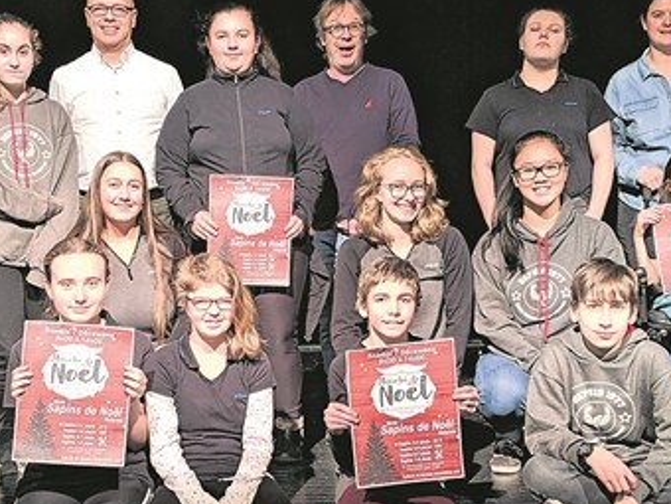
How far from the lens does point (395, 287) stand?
3156 mm

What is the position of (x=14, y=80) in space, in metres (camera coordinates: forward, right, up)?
(3.69, -1.13, 0.60)

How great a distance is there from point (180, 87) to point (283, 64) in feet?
6.67

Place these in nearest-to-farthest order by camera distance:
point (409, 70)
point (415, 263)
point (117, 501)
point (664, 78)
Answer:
point (117, 501), point (415, 263), point (664, 78), point (409, 70)

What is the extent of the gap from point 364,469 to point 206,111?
5.02ft

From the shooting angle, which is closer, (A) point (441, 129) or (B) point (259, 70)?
(B) point (259, 70)

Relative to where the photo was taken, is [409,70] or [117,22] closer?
[117,22]

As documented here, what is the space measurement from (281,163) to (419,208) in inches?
23.3

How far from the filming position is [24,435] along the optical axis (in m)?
2.94

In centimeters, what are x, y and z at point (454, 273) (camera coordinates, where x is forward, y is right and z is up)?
(363, 41, -8)

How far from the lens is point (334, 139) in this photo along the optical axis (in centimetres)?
420

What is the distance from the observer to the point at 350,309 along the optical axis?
3572 millimetres

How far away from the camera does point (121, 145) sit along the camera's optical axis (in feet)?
13.0

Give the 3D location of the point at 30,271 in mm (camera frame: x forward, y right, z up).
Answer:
(3622, -1058, -68)

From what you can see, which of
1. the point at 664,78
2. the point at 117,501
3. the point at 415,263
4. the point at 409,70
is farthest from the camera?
the point at 409,70

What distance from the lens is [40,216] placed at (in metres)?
3.63

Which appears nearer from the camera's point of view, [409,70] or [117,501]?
[117,501]

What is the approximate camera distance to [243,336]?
3111 mm

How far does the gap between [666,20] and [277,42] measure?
2383mm

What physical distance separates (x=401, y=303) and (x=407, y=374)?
25cm

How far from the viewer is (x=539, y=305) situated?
11.9ft

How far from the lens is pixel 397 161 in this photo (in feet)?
11.8

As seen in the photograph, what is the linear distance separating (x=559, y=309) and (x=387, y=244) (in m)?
0.63
